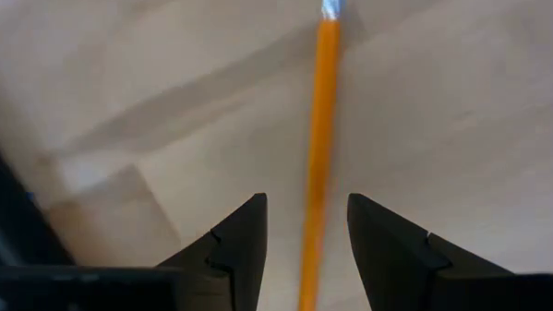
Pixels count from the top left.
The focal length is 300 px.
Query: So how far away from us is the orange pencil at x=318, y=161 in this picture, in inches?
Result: 4.5 in
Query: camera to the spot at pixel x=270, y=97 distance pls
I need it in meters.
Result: 0.112 m
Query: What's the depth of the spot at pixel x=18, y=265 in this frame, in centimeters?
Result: 12.5 cm
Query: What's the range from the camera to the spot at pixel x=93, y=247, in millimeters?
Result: 139 mm
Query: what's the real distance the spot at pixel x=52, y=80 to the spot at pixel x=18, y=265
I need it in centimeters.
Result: 8.0 cm
